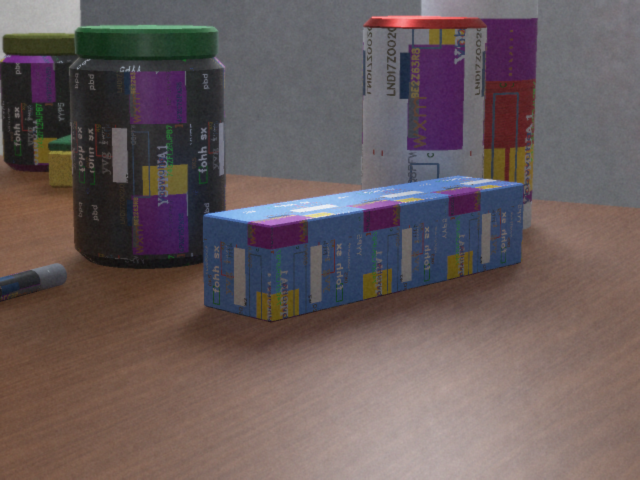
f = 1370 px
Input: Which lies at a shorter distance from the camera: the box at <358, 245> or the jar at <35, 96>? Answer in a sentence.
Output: The nearer to the camera, of the box at <358, 245> and the jar at <35, 96>, is the box.
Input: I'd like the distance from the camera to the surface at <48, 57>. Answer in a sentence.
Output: From the lens, the surface at <48, 57> is about 40.1 inches away.
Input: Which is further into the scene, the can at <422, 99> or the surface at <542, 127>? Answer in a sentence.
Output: Of the can at <422, 99> and the surface at <542, 127>, the one sitting further away is the surface at <542, 127>.
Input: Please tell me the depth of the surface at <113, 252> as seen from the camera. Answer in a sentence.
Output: The camera is separated from the surface at <113, 252> by 26.6 inches.
